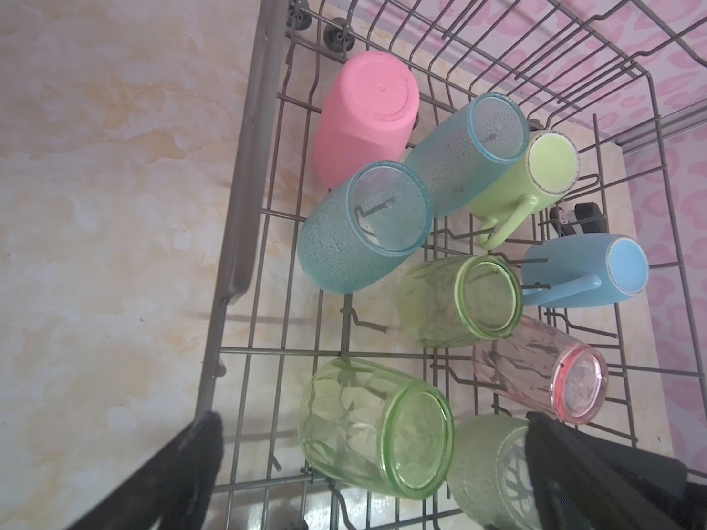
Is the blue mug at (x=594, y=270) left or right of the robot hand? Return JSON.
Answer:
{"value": "right"}
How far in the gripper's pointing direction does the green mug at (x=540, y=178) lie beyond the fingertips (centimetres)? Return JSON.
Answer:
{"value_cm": 22.5}
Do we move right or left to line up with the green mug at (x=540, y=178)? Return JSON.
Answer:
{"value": "right"}
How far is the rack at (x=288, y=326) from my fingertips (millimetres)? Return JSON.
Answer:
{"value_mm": 220}
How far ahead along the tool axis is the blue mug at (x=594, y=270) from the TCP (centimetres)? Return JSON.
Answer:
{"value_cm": 21.2}
